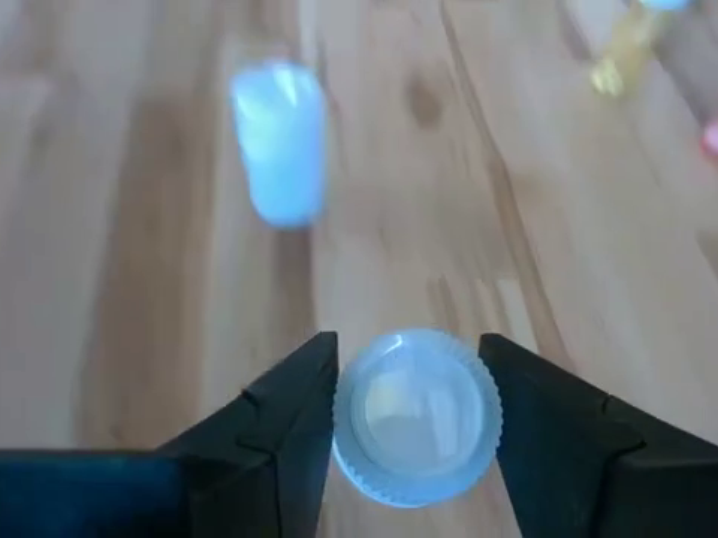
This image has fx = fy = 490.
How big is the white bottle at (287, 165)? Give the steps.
Physical span: about 6.8 cm
Opposite edges: (272, 62), (297, 226)
Apparent span = sqrt((297 - 272)^2 + (226 - 62)^2) = 166 px
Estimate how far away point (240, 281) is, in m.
0.20
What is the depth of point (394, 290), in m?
0.20
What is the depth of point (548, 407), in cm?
7.5
